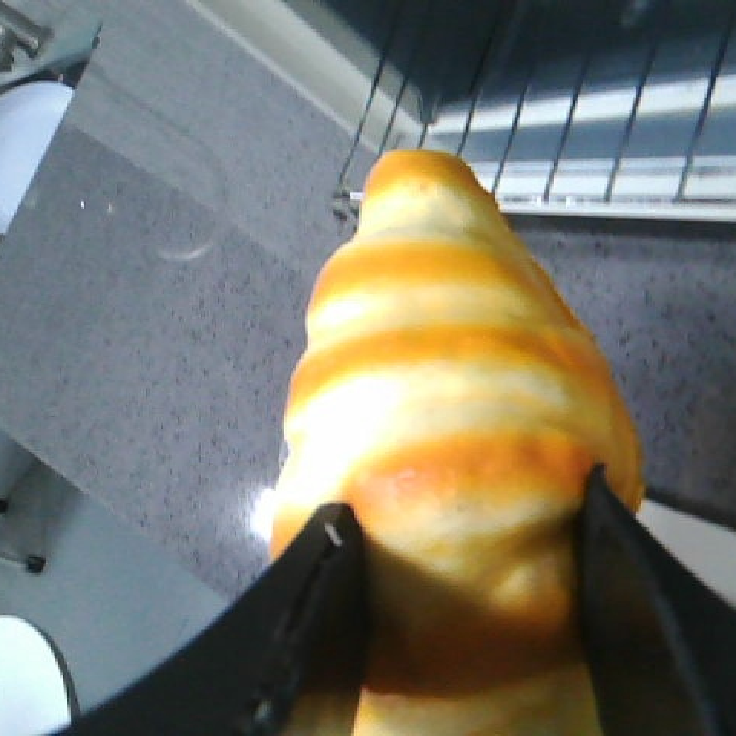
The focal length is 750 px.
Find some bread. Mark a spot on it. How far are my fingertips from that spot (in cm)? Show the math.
Where the fingertips would meet: at (473, 557), depth: about 11.7 cm
Bread: at (456, 407), depth: about 10.7 cm
Forward = object depth - fingertip depth = 10.7 - 11.7 = -1.0 cm
Right of the fingertips: about -0.3 cm
Down from the fingertips: about -2.4 cm
Distance = sqrt(forward^2 + right^2 + down^2) = sqrt((-1.0)^2 + (-0.3)^2 + (-2.4)^2) = 2.6 cm
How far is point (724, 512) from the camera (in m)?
0.24
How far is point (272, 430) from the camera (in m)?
0.41
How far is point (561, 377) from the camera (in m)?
0.12
